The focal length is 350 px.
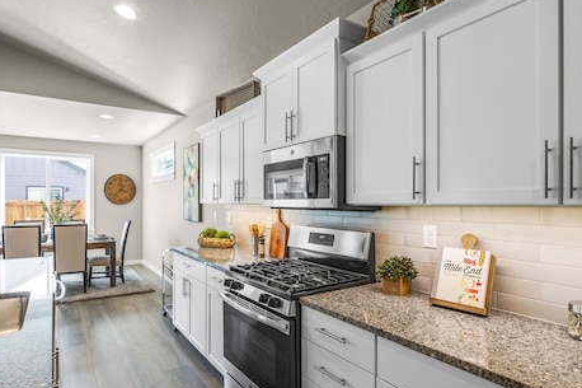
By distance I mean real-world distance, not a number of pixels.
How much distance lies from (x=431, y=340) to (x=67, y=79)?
15.3 feet

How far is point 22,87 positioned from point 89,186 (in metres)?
3.44

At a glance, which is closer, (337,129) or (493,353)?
(493,353)

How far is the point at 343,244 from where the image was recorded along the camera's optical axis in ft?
7.45

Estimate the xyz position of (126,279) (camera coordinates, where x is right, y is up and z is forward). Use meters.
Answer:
(-2.85, -1.47, 5.67)

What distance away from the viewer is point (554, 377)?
103 cm

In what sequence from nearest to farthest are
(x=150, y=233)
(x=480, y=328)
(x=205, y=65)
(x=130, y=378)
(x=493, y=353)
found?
(x=493, y=353) < (x=480, y=328) < (x=130, y=378) < (x=205, y=65) < (x=150, y=233)

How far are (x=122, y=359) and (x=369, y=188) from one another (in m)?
2.54

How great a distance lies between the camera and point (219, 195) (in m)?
3.44

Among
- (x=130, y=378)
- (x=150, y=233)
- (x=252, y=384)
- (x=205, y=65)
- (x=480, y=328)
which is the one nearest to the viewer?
(x=480, y=328)

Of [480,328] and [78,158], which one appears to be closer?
[480,328]

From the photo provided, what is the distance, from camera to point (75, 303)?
14.1ft

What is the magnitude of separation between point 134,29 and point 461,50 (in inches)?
113

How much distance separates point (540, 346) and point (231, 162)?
2536mm

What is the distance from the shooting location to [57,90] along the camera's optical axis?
398 cm

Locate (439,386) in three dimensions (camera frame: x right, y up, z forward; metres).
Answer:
(0.48, -0.64, 1.20)

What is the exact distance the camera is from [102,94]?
4302mm

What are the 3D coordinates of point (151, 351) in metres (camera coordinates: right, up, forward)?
(-1.28, -1.44, 2.99)

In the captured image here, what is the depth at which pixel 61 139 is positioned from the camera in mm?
6464

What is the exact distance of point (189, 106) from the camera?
4.58 m

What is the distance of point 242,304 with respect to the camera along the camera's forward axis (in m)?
2.07

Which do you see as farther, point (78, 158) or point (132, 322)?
point (78, 158)

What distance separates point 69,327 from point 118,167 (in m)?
4.42
